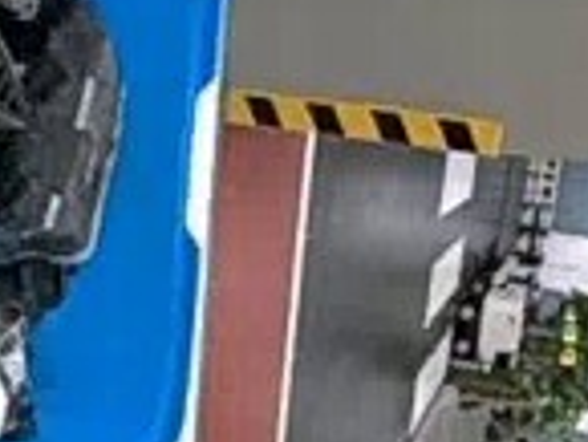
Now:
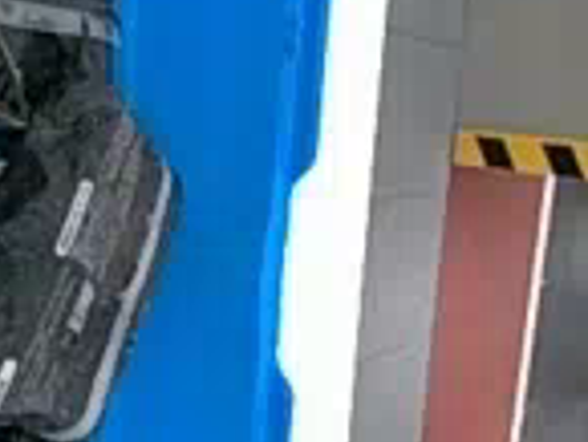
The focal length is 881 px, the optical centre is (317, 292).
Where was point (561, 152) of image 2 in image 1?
[324, 110]
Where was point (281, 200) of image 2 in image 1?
[191, 103]
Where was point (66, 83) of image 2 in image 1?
[69, 9]
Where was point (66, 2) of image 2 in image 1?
out of view
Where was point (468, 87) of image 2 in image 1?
[236, 49]
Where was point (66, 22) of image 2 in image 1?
out of view
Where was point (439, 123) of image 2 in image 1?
hidden
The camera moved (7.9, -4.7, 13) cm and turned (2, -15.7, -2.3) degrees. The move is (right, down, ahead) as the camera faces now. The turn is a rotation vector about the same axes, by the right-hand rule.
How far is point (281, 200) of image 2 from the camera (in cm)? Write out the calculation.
In image 1: (191, 103)
Lens distortion: small
Without the rotation = (191, 103) rotated by (-2, 15.7, 2.3) degrees = (441, 135)
Shift in x = 441 − 281 = 160 px
Pixels from centre = 441 − 317 = 124 px
Depth = (focal length × move right − pixels from centre × move ahead) ÷ shift = (881 × 7.9 − 124 × 13) ÷ 160 = (6959.9 − 1612) ÷ 160 = 5347.9 ÷ 160 = 33.4 cm
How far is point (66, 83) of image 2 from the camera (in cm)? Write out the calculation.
In image 1: (69, 9)
Lens distortion: small
Without the rotation = (69, 9) rotated by (-2, 15.7, 2.3) degrees = (328, 48)
Shift in x = 328 − 66 = 262 px
Pixels from centre = 328 − 317 = 11 px
Depth = (focal length × move right − pixels from centre × move ahead) ÷ shift = (881 × 7.9 − 11 × 13) ÷ 262 = (6959.9 − 143) ÷ 262 = 6816.9 ÷ 262 = 26.0 cm
